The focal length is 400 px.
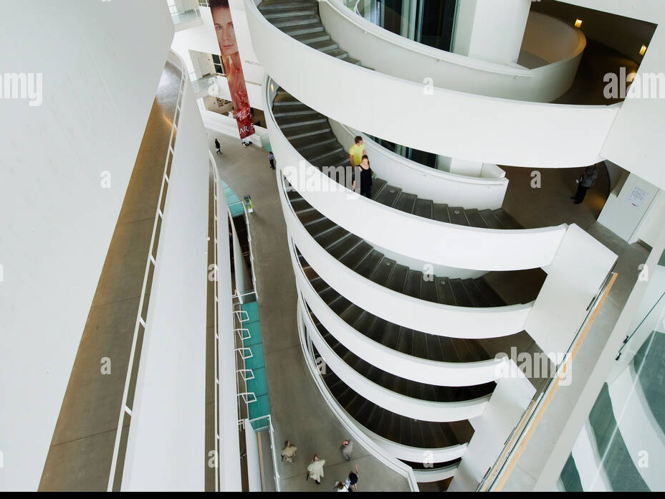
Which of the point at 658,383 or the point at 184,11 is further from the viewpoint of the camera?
the point at 184,11

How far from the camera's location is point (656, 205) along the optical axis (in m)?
7.08

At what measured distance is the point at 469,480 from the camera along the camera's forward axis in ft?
39.3

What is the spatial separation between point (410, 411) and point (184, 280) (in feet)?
20.6

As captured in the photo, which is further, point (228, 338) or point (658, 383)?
point (228, 338)

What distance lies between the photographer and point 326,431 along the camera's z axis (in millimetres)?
13123

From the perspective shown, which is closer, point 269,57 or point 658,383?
point 658,383

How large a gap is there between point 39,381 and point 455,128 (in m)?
5.20

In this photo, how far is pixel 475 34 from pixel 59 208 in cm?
646

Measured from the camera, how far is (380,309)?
26.6 feet

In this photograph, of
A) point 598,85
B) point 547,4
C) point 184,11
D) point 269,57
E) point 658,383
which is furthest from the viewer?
point 184,11

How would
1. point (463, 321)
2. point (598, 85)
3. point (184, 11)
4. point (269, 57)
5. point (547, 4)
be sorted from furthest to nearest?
point (184, 11), point (547, 4), point (598, 85), point (463, 321), point (269, 57)

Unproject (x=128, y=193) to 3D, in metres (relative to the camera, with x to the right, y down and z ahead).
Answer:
(-4.50, -1.25, 8.70)

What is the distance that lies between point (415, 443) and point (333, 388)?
3027mm

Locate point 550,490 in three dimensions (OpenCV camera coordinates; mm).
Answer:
(1731, 1894, 3467)

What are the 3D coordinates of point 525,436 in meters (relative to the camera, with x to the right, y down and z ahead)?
(2.11, 2.02, 4.71)

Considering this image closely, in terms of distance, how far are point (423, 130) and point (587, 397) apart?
11.3ft

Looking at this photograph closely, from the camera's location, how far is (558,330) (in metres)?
7.30

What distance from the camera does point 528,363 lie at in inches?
352

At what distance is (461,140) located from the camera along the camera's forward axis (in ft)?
17.3

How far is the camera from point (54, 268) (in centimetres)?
381

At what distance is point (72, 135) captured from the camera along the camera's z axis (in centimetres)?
434

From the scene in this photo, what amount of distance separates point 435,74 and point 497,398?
7284 millimetres
